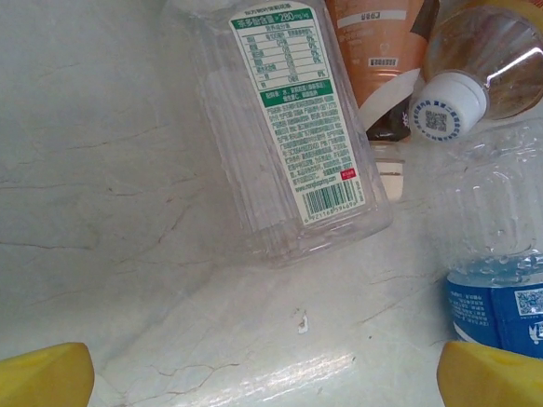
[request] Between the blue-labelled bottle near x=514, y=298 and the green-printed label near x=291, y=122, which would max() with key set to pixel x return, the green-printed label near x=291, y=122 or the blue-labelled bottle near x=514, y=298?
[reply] the blue-labelled bottle
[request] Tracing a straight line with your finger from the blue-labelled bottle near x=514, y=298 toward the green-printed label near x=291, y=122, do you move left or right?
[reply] left
